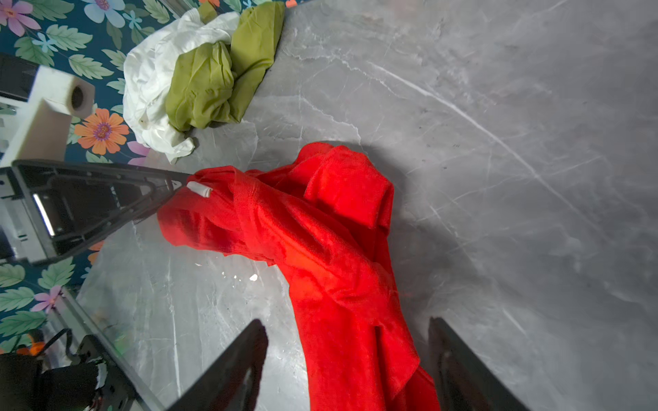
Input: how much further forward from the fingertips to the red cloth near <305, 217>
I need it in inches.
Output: Approx. 4.9 inches.
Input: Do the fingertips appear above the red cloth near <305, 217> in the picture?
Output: No.
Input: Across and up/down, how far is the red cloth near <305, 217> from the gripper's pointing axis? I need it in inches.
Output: 1.3 inches left; 1.0 inches down.
